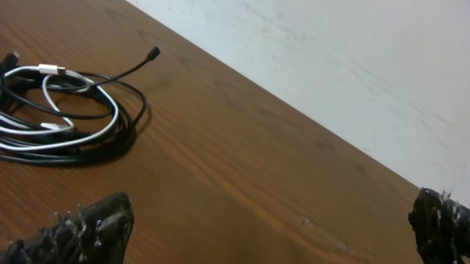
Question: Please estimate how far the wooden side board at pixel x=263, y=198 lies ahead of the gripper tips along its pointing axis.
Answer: Approx. 0.207 m.

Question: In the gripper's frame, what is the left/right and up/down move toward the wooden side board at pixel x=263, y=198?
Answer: 0.008 m to the left and 0.167 m down.

